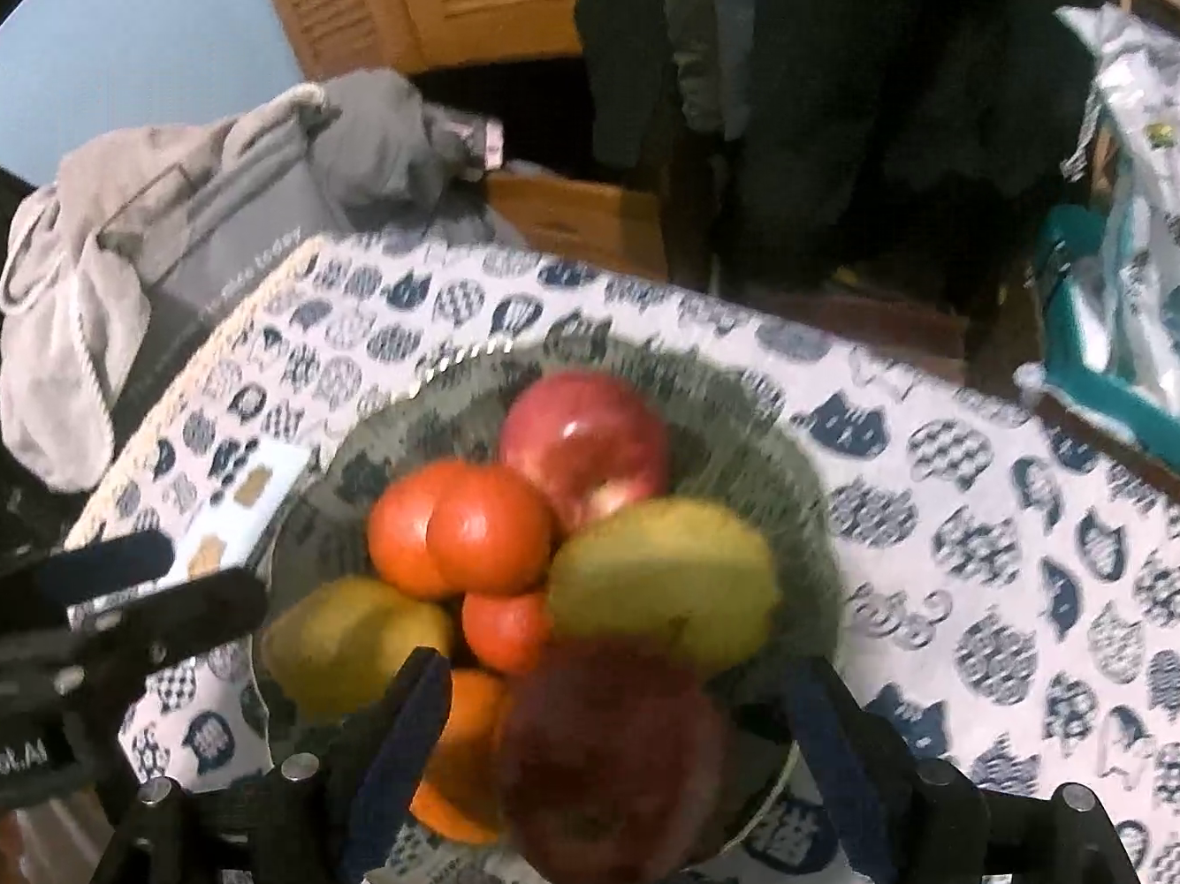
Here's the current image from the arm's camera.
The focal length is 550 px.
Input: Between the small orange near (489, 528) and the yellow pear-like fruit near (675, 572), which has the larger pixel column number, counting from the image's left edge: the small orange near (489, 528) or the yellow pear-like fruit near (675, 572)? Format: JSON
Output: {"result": "the yellow pear-like fruit"}
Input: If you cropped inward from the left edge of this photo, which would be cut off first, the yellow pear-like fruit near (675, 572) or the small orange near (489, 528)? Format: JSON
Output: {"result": "the small orange"}
